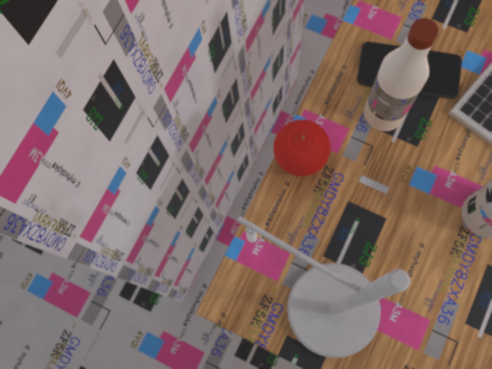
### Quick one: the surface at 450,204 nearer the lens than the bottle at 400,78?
no

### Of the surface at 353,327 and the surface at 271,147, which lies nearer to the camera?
the surface at 353,327

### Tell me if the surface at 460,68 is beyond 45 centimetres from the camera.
yes

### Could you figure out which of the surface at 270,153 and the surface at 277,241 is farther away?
the surface at 270,153

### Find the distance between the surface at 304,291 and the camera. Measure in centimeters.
74.4 centimetres

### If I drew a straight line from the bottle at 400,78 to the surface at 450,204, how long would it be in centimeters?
22.1 centimetres

